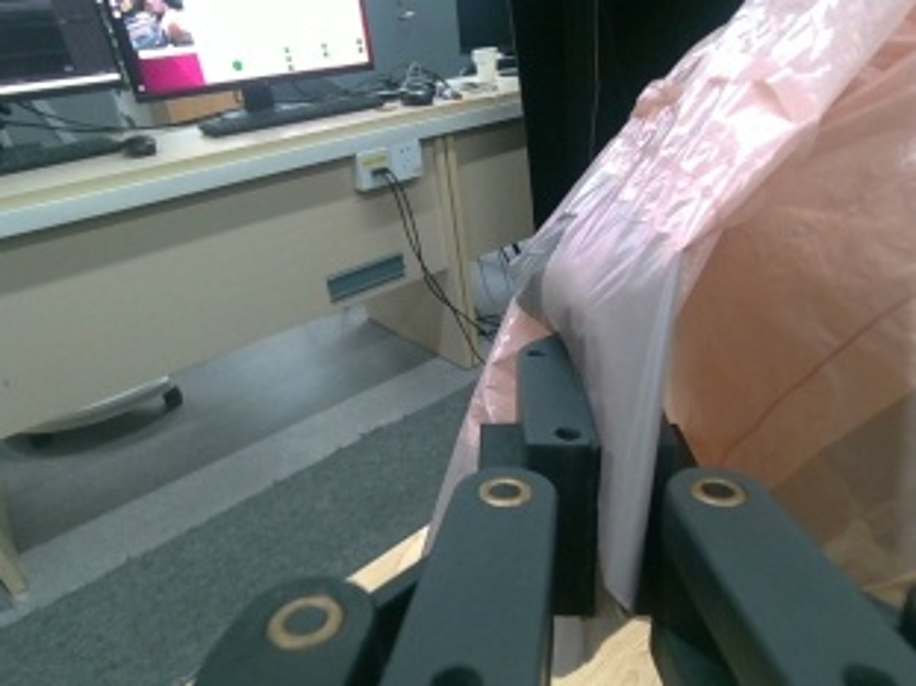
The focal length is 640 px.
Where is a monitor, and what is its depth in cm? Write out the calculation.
Pixel: (198, 45)
Edges: (122, 55), (372, 55)
Size in the image = 372 - 122 = 250 px
Physical size ~ 60.5 cm
Distance from the camera = focal length * physical size / size in the image = 640 * 60.5 / 250 = 154.9 cm
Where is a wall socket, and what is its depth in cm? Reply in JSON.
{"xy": [396, 157], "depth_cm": 147.1}
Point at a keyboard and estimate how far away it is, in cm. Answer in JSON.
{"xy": [231, 125], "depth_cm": 144.8}
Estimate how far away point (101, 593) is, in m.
1.22
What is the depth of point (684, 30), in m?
1.32
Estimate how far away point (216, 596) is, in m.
1.19
